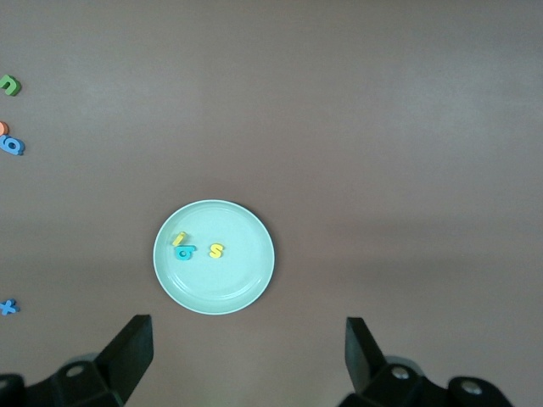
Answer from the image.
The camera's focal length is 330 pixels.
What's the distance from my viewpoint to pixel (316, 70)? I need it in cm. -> 51.6
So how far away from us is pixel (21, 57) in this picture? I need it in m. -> 0.502
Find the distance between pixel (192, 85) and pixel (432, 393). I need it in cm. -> 51.4
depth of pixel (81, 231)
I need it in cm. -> 55.3
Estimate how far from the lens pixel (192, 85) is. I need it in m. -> 0.516
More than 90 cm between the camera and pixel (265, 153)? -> no
